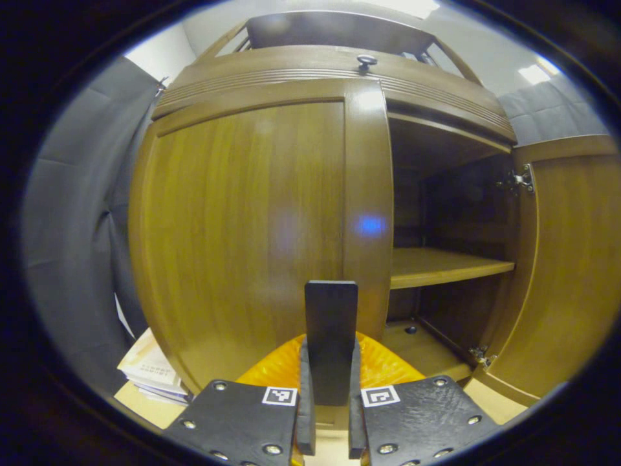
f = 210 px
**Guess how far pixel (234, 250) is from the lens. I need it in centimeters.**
Along the camera's viewing axis, pixel (234, 250) is 15.0 cm out.

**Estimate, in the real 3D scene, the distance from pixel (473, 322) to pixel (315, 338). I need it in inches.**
From pixel (473, 322) to pixel (315, 338) it is 16.8 in.

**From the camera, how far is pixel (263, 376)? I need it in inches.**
Along the camera's viewing axis, pixel (263, 376) is 3.2 in out.

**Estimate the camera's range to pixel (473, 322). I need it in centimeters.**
Relative to the camera, pixel (473, 322) sits at a depth of 30.1 cm.

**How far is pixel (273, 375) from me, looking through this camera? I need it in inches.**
The depth of pixel (273, 375) is 3.2 in.

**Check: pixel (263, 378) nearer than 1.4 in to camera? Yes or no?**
no

